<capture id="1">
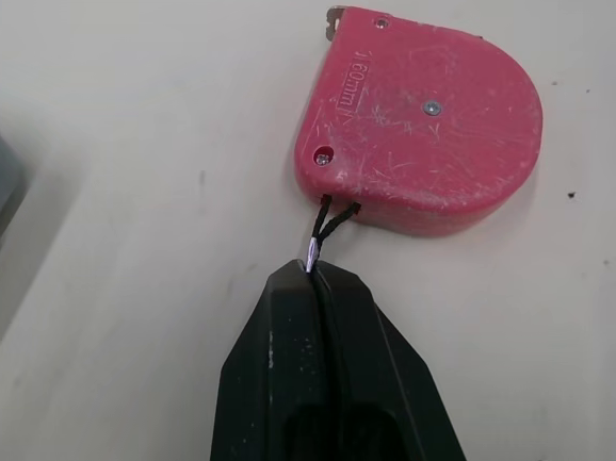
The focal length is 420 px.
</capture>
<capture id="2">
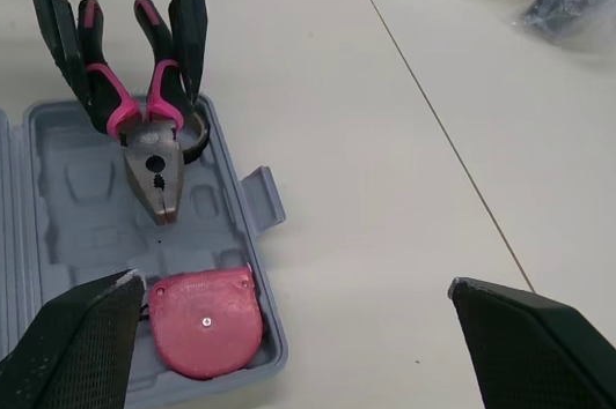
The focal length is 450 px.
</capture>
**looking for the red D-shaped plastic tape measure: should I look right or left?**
Left.

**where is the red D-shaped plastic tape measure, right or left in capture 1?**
Right.

